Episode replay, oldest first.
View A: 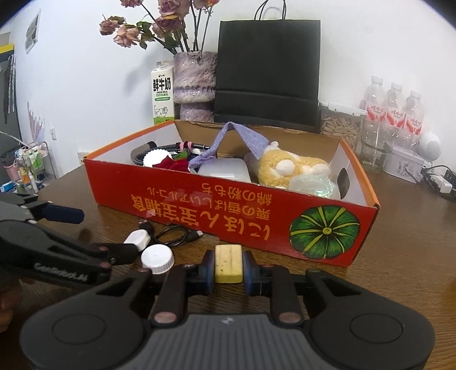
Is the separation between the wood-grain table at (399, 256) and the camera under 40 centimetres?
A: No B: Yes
B: Yes
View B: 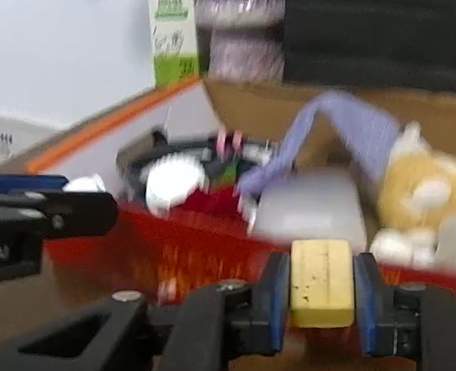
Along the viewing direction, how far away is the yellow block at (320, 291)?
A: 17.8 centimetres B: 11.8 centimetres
B: 11.8 centimetres
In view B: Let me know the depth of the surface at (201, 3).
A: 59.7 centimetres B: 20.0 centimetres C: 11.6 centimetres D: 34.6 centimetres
A: 59.7 centimetres
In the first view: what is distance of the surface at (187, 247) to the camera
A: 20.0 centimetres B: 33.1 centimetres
A: 20.0 centimetres
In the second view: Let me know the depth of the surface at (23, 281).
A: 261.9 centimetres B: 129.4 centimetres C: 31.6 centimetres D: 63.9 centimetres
C: 31.6 centimetres
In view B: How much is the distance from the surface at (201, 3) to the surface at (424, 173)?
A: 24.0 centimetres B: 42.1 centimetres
B: 42.1 centimetres
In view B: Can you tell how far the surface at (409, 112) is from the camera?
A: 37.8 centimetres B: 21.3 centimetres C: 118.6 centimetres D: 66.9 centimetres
A: 37.8 centimetres
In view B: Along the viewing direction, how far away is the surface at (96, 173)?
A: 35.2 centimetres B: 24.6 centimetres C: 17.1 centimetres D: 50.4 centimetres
A: 35.2 centimetres
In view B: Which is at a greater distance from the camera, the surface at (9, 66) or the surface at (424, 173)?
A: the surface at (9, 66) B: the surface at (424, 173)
A: the surface at (9, 66)
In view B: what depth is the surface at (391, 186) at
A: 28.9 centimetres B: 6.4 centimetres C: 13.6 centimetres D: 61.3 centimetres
A: 28.9 centimetres
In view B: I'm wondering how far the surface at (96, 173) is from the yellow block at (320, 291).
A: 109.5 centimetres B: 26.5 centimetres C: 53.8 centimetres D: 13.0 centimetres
B: 26.5 centimetres
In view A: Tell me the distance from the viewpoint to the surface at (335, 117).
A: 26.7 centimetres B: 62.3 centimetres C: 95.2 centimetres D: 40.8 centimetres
D: 40.8 centimetres
